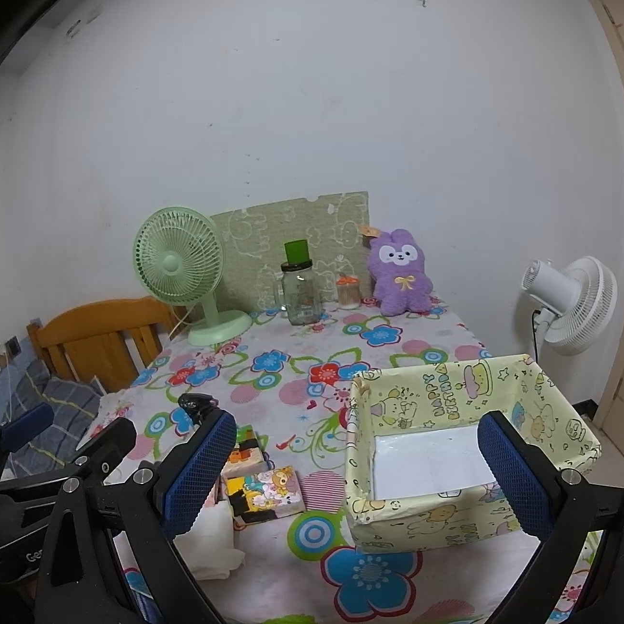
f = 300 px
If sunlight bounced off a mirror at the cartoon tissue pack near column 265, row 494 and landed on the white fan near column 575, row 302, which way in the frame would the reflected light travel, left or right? Right
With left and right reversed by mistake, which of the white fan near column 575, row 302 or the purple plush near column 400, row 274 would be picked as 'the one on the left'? The white fan
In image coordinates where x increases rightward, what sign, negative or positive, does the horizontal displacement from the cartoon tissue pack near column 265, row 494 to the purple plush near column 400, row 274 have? Positive
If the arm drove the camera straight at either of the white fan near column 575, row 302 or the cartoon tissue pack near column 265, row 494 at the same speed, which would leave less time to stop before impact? The cartoon tissue pack
